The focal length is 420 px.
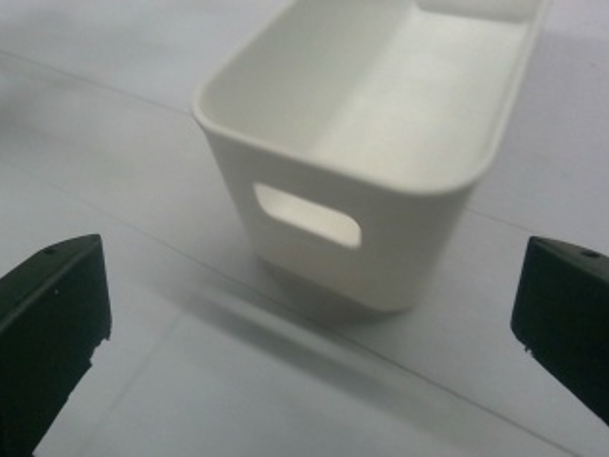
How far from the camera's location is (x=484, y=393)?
0.572ft

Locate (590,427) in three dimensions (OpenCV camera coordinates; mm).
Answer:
(109, 76, 166)

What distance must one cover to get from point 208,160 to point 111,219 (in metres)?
0.069

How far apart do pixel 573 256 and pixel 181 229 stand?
19.0 centimetres

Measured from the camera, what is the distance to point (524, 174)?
23.8cm

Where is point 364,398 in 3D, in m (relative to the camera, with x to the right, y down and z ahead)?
(0.025, 0.071, 0.175)

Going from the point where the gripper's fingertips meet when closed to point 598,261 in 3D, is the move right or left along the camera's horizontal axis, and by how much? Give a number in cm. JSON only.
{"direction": "right", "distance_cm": 5.5}

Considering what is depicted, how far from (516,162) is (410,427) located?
15.9 centimetres

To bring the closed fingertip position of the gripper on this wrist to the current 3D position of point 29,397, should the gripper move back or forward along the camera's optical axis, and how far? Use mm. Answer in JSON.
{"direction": "back", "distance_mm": 53}

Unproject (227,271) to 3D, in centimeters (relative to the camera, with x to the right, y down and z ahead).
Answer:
(-4.0, 2.2, 21.3)

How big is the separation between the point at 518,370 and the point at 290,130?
152 mm

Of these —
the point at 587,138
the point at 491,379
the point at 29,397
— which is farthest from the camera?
the point at 587,138

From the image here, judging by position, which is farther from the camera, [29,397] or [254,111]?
[254,111]

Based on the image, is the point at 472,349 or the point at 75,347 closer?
the point at 75,347

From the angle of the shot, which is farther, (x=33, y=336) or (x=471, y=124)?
(x=471, y=124)

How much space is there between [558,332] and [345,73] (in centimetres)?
22.0

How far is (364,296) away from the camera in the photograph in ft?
0.599

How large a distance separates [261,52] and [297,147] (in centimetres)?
7.2

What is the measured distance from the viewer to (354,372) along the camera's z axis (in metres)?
0.181

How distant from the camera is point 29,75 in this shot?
336mm

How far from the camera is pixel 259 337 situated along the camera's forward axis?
0.192 m

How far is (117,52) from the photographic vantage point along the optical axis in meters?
0.344

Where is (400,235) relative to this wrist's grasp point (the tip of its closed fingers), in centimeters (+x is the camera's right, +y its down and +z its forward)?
(3.0, -0.4, 1.8)

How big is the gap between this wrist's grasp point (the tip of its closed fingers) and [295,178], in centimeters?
2.9

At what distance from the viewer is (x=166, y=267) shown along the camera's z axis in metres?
0.217

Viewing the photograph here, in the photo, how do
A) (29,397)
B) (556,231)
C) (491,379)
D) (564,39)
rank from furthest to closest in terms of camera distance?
1. (564,39)
2. (556,231)
3. (491,379)
4. (29,397)

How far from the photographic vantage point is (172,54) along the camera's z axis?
0.336 m
